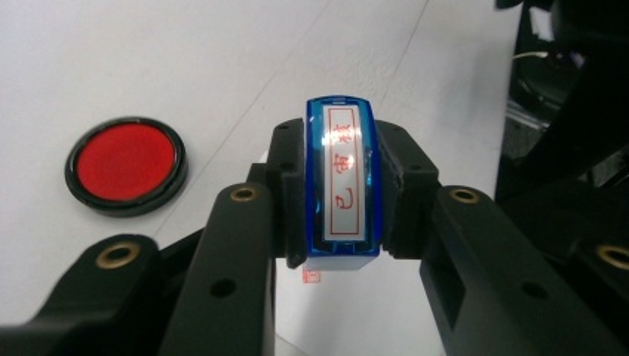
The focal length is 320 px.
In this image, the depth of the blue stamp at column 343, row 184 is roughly 94 millimeters.
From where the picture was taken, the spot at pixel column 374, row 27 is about 325 millimeters away.
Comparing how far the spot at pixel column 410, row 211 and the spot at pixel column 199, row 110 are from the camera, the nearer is the spot at pixel column 410, row 211.
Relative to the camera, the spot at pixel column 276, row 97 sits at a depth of 257 millimeters.
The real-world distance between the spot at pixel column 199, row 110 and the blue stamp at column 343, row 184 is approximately 180 millimeters.
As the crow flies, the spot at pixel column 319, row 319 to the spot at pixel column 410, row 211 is 119 millimeters.
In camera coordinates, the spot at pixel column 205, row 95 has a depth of 247 millimeters.
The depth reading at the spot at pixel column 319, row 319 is 178 millimeters.
